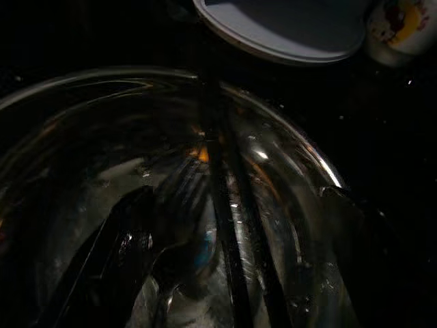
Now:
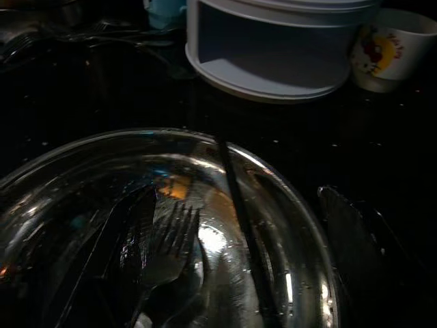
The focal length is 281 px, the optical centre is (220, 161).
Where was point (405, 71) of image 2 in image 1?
[423, 46]
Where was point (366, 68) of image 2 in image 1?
[383, 37]
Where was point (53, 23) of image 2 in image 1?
out of view
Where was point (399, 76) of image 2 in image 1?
[415, 50]
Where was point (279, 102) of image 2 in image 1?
[287, 63]
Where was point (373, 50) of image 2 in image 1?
[396, 16]
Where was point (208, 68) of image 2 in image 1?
[213, 12]
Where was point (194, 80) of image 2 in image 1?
[196, 24]
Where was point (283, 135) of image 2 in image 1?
[289, 100]
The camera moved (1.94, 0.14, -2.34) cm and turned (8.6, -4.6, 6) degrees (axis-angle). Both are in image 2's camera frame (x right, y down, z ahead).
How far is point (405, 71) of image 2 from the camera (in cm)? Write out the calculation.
In image 1: (423, 46)
Lens distortion: small
With the camera's turn undone = (423, 46) rotated by (-8.6, 4.6, -6) degrees = (435, 66)
Parallax in x = 435 − 405 = 30 px
Pixels from centre = 435 − 220 = 215 px
Depth = (focal length × move right − pixels from centre × move ahead) / parallax = (281 × 1.94 − 215 × (-2.34)) / 30 = (545.14 − (-503.1)) / 30 = 1048.24 / 30 = 34.9 cm
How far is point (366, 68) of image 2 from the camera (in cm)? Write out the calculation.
In image 1: (383, 37)
Lens distortion: small
With the camera's turn undone = (383, 37) rotated by (-8.6, 4.6, -6) degrees = (392, 63)
Parallax in x = 392 − 366 = 26 px
Pixels from centre = 392 − 220 = 172 px
Depth = (focal length × move right − pixels from centre × move ahead) / parallax = (281 × 1.94 − 172 × (-2.34)) / 26 = (545.14 − (-402.48)) / 26 = 947.62 / 26 = 36.4 cm
